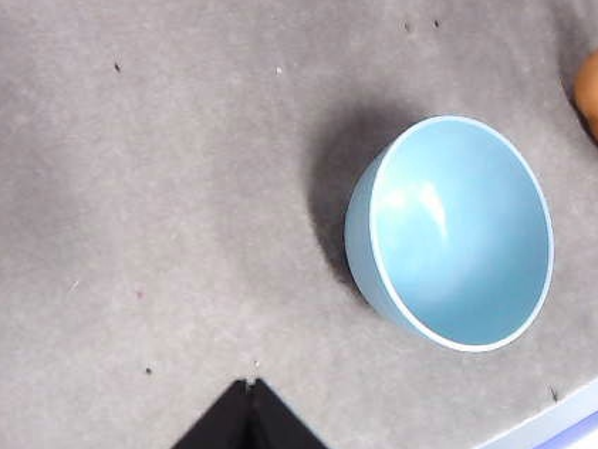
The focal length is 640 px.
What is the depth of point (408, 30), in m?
0.401
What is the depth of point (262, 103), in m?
0.349
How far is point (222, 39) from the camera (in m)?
0.345
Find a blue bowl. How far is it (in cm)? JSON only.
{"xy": [446, 220], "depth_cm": 38.7}
